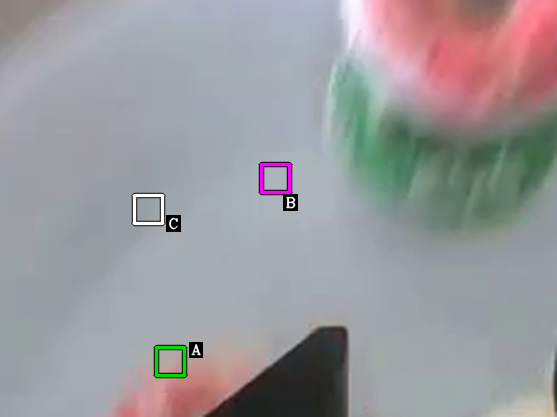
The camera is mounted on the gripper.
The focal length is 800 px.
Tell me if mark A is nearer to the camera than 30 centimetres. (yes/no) yes
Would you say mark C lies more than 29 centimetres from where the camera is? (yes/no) no
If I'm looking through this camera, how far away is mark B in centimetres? 17
